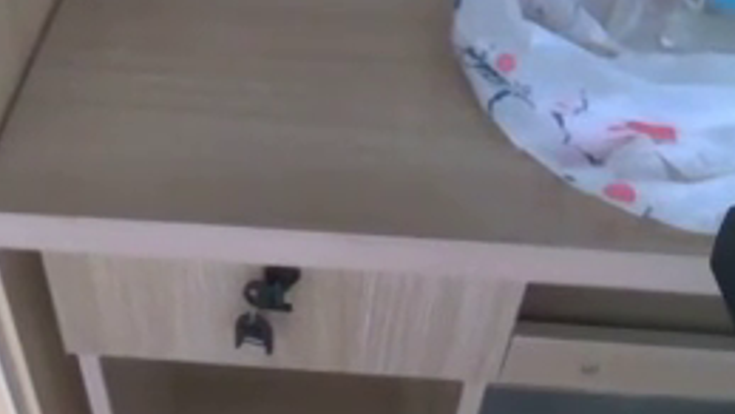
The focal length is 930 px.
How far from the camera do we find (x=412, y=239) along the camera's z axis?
518 millimetres

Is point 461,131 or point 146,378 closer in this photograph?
point 461,131

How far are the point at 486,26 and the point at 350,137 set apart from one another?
10.1 cm

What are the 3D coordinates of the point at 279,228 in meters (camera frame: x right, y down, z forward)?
(-0.049, 0.014, 0.513)

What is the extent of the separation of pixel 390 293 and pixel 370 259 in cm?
4.6

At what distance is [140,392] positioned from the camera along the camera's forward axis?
2.543ft

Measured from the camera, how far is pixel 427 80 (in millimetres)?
616

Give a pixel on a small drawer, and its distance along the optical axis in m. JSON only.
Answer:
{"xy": [262, 313], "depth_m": 0.566}

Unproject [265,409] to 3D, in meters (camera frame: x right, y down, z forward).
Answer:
(-0.118, 0.237, 1.053)

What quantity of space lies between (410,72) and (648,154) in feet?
0.541

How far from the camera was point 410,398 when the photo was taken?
3.225 feet

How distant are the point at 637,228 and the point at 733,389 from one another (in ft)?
0.551

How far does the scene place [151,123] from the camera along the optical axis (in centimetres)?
56.5

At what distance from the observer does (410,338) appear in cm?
59.4

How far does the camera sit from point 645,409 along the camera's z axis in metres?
1.223

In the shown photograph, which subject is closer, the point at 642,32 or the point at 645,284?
the point at 645,284

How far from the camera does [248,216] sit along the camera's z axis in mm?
516

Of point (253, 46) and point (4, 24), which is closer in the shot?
point (4, 24)
